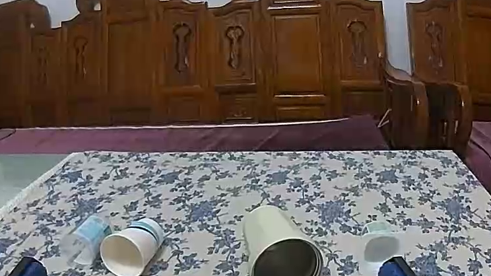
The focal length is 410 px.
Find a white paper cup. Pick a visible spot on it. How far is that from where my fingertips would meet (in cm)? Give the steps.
Where the fingertips would meet: pixel (215, 261), depth ≈ 12.9 cm
White paper cup: pixel (128, 251), depth ≈ 54.3 cm
Ahead = object depth − fingertip depth = 54.3 − 12.9 = 41.4 cm
Right of the fingertips ≈ -11.7 cm
Down from the fingertips ≈ 10.5 cm
Straight-line distance = √(ahead² + right² + down²) = √(41.4² + (-11.7)² + 10.5²) = 44.3 cm
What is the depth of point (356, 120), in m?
1.451
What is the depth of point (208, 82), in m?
1.624
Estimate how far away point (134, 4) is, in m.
1.654
